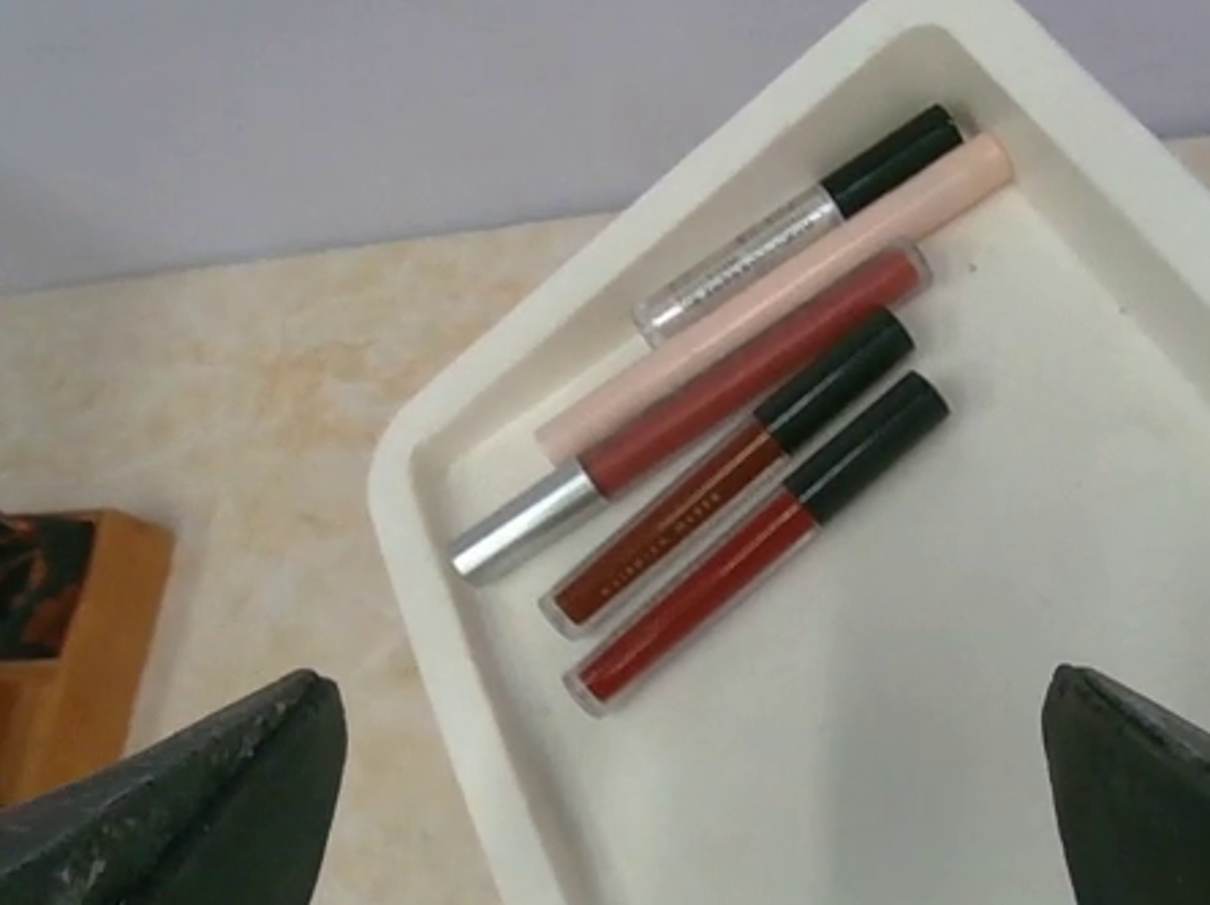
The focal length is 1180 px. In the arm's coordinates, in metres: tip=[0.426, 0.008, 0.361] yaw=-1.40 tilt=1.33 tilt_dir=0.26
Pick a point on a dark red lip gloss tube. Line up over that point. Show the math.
Dark red lip gloss tube: pixel (904, 414)
Spot straight below the gripper: (881, 841)
Error right in the image: about 0.014 m
Error up in the image: about 0.087 m
Image right, in the arm's axes = (cos(yaw), sin(yaw)) = (cos(-1.40), sin(-1.40)) = (0.170, -0.985)
Image up, in the arm's axes = (-sin(yaw), cos(yaw)) = (0.985, 0.170)
Move = error right * image right + error up * image up = 0.014 * (0.170, -0.985) + 0.087 * (0.985, 0.170) = (0.088, 0.001) m
New position = tip + move = (0.426, 0.008) + (0.088, 0.001) = (0.514, 0.009) m
Distance to move = sqrt(0.088^2 + 0.001^2) = 0.088 m
Already lined up (within 0.02 m)? 0.088 >= 0.02, so no
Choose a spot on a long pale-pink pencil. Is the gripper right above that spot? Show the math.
Long pale-pink pencil: pixel (966, 175)
Spot straight below the gripper: (881, 841)
Error right in the image: about 0.033 m
Error up in the image: about 0.148 m
Image right, in the arm's axes = (cos(yaw), sin(yaw)) = (cos(-1.40), sin(-1.40)) = (0.170, -0.985)
Image up, in the arm's axes = (-sin(yaw), cos(yaw)) = (0.985, 0.170)
Move = error right * image right + error up * image up = 0.033 * (0.170, -0.985) + 0.148 * (0.985, 0.170) = (0.151, -0.007) m
New position = tip + move = (0.426, 0.008) + (0.151, -0.007) = (0.577, 0.001) m
Distance to move = sqrt(0.151^2 + (-0.007)^2) = 0.151 m
Lined up (within 0.02 m)? 0.151 >= 0.02, so no
